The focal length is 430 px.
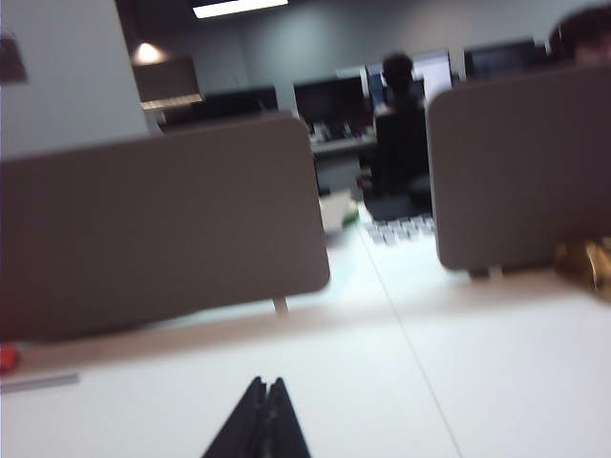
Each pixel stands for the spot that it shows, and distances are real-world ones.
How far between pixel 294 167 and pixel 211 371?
348 mm

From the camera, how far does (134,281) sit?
0.778 metres

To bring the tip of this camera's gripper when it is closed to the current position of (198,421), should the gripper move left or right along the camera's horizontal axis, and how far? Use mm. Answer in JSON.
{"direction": "left", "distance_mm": 134}

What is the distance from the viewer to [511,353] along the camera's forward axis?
58.7 cm

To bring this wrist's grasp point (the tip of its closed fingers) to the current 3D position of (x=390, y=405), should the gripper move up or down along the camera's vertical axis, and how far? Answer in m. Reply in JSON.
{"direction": "down", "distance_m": 0.178}

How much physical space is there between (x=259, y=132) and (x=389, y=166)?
2.584 meters

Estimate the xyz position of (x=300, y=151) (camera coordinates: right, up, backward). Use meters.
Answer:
(-0.018, 0.127, -0.720)

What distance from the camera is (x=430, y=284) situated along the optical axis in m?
0.826

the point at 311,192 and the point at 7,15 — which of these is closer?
the point at 311,192

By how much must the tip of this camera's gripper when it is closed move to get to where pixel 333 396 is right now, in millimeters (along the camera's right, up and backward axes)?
(38, -179, -461)

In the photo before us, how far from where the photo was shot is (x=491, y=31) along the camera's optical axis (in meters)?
4.236

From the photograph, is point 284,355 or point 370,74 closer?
point 284,355

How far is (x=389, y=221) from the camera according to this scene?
49.95 inches

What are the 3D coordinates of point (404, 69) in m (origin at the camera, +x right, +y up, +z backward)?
(0.707, 1.202, -3.302)

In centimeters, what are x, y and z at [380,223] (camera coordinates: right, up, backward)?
(20.2, 1.1, -126.1)

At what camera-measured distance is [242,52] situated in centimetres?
453.2

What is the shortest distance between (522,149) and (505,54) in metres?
2.773

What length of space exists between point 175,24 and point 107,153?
440.8cm

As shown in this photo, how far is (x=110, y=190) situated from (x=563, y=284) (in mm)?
783

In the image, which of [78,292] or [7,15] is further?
[7,15]

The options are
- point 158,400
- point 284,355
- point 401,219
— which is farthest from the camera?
point 401,219

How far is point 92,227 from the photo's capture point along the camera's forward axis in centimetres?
74.3

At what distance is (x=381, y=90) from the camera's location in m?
4.197

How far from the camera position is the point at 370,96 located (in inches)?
169.57

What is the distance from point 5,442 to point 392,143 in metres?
2.912

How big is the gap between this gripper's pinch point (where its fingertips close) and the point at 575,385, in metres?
0.546

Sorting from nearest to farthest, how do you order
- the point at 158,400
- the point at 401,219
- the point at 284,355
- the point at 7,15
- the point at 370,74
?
the point at 158,400 < the point at 284,355 < the point at 401,219 < the point at 7,15 < the point at 370,74
